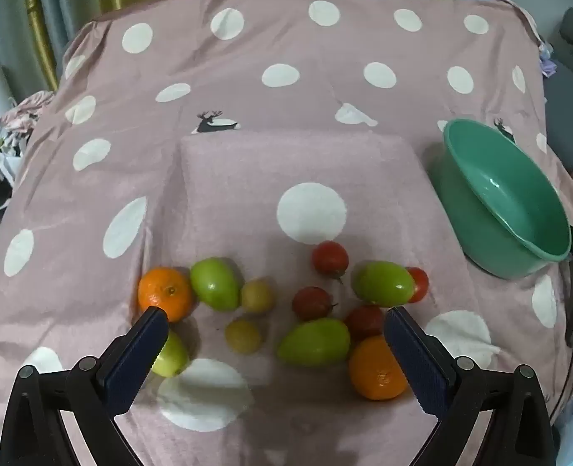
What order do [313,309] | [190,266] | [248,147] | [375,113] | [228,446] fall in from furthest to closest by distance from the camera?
[375,113] → [248,147] → [190,266] → [313,309] → [228,446]

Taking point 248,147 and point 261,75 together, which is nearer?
point 248,147

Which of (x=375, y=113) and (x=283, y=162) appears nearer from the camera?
(x=283, y=162)

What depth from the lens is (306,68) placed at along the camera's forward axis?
1.374 ft

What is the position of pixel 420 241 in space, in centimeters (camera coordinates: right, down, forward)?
(12.8, 0.8, 22.2)

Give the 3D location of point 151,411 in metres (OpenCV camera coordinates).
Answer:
(-0.090, 0.121, 0.125)

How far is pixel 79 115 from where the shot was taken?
13.62 inches

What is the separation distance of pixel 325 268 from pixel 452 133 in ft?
0.745

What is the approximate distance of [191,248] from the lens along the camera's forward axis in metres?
0.229

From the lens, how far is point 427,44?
400 millimetres

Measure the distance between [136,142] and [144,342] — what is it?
33.8cm

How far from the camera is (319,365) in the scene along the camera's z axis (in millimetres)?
159

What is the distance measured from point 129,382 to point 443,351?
0.109 meters

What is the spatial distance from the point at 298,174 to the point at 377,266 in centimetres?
13.7

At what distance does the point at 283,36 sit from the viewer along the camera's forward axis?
1.340 feet

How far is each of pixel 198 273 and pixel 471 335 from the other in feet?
0.742

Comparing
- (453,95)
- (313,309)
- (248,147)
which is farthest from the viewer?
(453,95)

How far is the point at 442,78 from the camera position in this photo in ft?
1.357

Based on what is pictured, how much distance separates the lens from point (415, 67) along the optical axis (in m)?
0.419

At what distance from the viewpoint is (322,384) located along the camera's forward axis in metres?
0.169

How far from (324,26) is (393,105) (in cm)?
22.8

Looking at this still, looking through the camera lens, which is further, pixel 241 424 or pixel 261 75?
pixel 261 75

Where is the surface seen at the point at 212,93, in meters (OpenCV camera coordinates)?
(-0.129, -0.246, 0.395)
